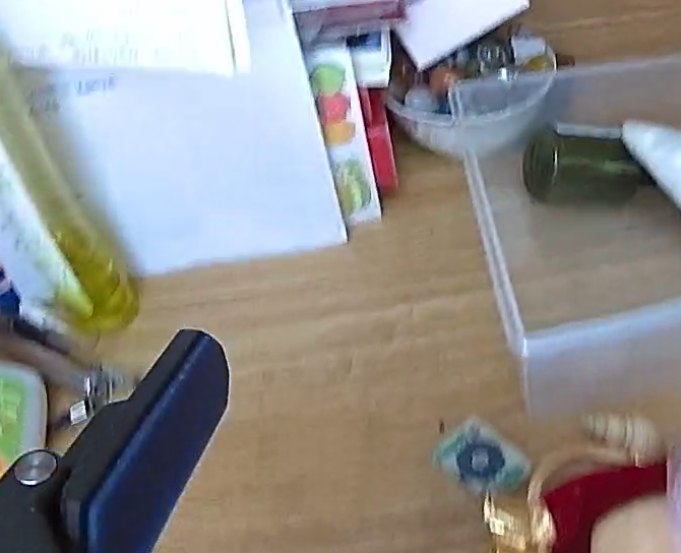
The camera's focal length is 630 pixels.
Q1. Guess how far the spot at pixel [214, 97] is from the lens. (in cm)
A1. I'd estimate 28.1 centimetres.

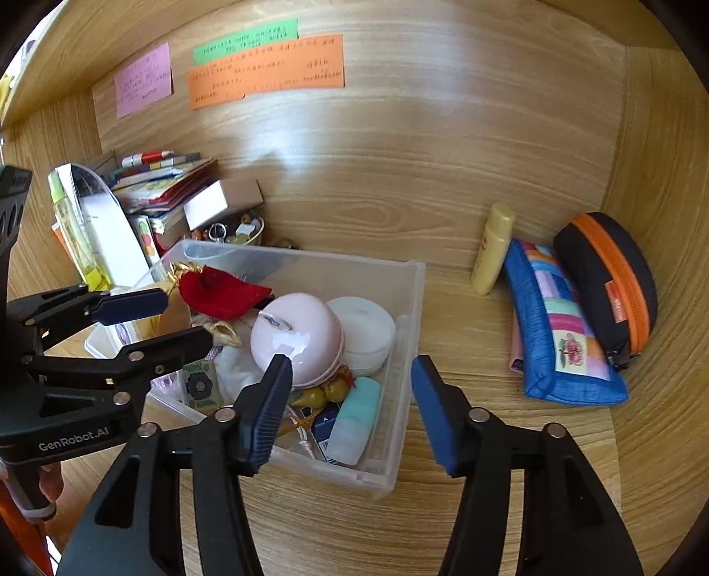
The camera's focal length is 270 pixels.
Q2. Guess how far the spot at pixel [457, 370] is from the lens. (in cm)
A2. I'd estimate 22.5 centimetres.

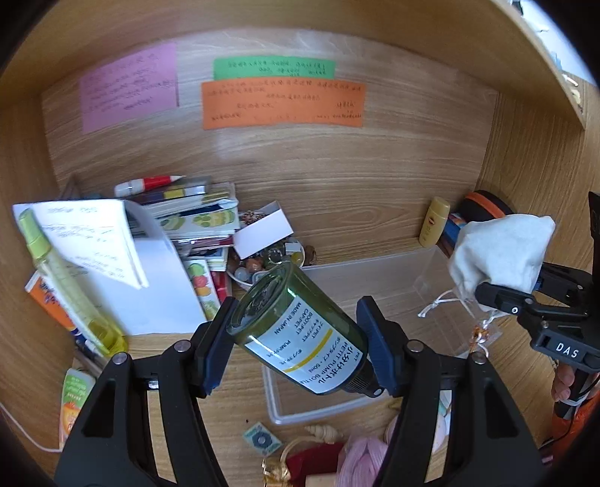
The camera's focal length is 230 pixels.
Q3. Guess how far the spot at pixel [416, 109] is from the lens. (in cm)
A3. I'd estimate 28.0 centimetres.

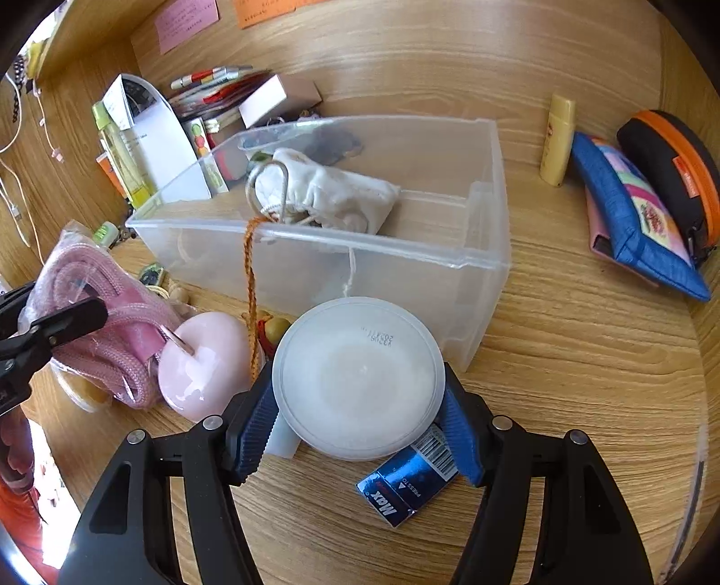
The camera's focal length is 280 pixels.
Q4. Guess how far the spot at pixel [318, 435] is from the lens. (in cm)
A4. I'd estimate 8.4 centimetres.

